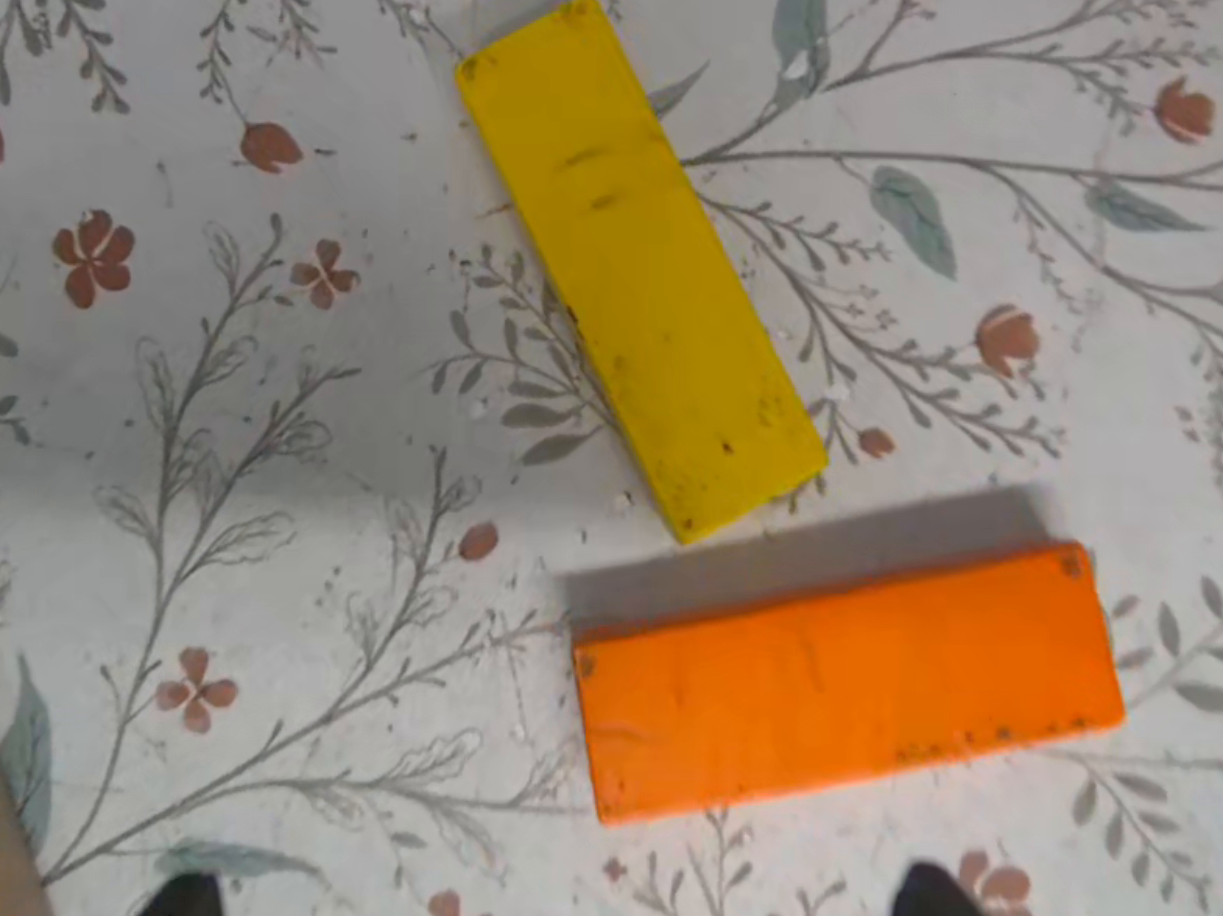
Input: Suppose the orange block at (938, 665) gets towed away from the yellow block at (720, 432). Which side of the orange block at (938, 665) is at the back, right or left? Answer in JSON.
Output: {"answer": "left"}
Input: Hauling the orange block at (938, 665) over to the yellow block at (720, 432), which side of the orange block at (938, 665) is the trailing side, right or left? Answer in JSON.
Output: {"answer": "right"}
